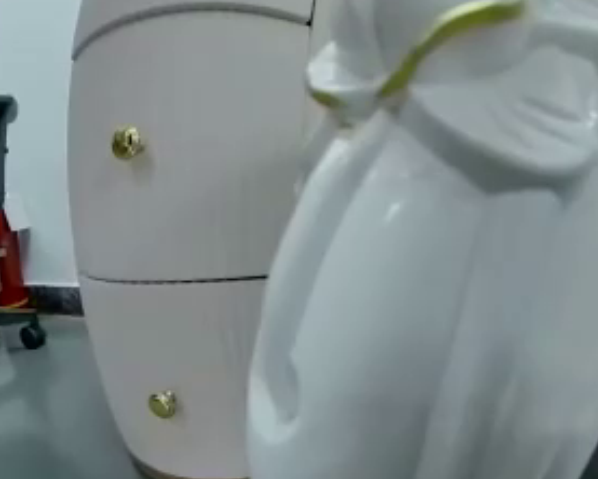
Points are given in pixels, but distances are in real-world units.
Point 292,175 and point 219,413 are 209 mm apart.
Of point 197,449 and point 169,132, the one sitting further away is point 197,449.
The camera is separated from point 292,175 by 213 mm.
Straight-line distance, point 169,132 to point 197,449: 281 mm.
